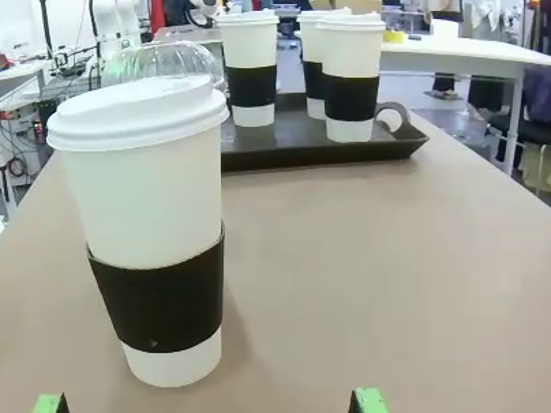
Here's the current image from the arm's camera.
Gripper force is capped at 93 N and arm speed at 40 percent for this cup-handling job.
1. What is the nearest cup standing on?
A light brown tabletop
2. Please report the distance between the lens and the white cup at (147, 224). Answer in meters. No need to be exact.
Maybe 0.22 m.
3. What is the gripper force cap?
The gripper force is capped at 93 N.
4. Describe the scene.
A white paper cup with a lid and a black sleeve stands on a light brown table. Behind it, more cups like it stand on a dark tray with a handle, near a clear plastic dome. The background is a cluttered workspace with white tables, and two green gripper tips show at the bottom edge.
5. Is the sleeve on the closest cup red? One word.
Black
